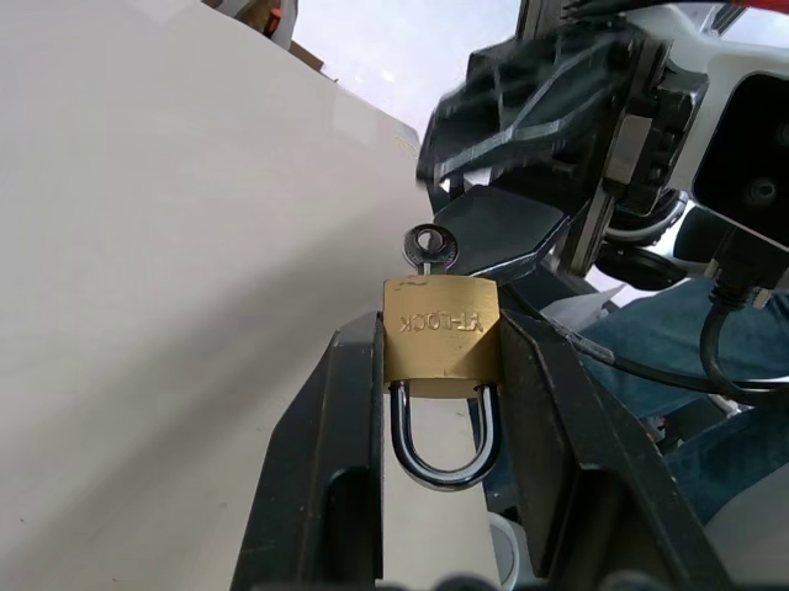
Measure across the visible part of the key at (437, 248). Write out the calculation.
Real size ≈ 1.3 cm
Edge pixels: (403, 248), (457, 248)
Apparent size = 457 - 403 = 54 px
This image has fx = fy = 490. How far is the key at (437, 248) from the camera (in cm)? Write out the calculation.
Depth = focal length × real size / apparent size = 490 × 1.3 / 54 = 11.8 cm
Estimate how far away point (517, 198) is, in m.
0.143
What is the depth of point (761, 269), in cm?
14.8
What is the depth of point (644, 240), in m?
0.206
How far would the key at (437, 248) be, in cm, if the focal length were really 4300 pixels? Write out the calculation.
Depth = focal length × real size / apparent size = 4300 × 1.3 / 54 = 103.5 cm
